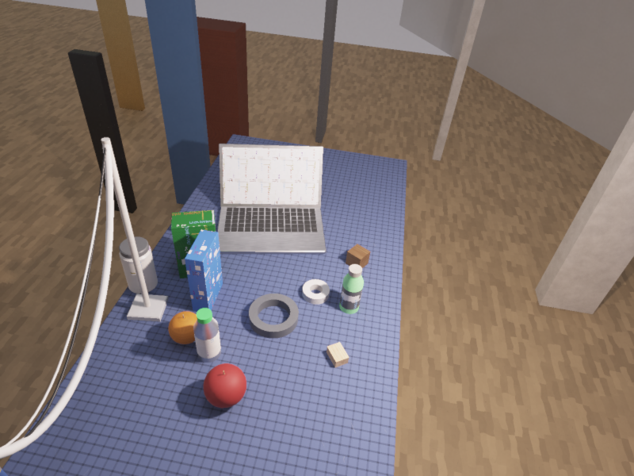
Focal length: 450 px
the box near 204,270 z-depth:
0.97 meters.
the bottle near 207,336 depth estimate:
0.91 meters.
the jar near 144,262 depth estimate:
1.04 meters.
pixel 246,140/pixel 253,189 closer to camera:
Pixel 253,189.
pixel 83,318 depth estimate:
1.94 meters.
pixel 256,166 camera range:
1.34 meters.
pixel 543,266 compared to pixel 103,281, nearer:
Pixel 103,281.
